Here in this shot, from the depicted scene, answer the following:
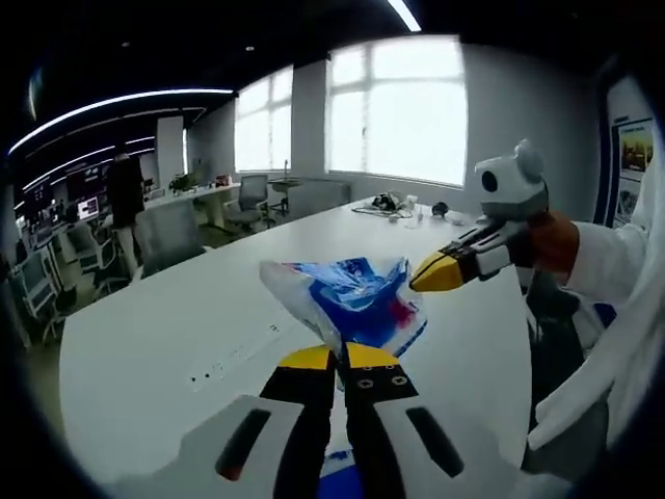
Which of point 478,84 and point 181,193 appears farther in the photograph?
point 181,193

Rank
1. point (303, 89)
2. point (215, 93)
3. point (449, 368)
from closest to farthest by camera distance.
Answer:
point (449, 368), point (303, 89), point (215, 93)

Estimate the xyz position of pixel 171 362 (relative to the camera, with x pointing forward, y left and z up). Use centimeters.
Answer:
(32.4, 36.7, -25.2)

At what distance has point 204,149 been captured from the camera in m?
4.545

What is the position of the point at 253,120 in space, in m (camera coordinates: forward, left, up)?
(3.317, 1.587, 2.343)

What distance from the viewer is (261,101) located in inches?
120.78

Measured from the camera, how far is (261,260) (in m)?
0.790

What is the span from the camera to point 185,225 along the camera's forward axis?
120.1 cm

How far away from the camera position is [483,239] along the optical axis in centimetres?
19.0

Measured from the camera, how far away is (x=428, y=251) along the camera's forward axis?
2.911 ft

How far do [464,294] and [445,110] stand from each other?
2015mm

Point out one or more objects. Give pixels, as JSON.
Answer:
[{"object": "white table", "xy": [156, 343]}, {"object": "standing person", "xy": [125, 192]}]

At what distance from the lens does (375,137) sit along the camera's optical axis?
2272 mm

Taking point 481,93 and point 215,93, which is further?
point 215,93

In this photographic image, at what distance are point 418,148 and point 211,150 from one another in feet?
15.781

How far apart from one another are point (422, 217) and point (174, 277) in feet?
4.555

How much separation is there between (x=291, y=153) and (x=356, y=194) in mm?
1230

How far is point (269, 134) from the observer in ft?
10.496
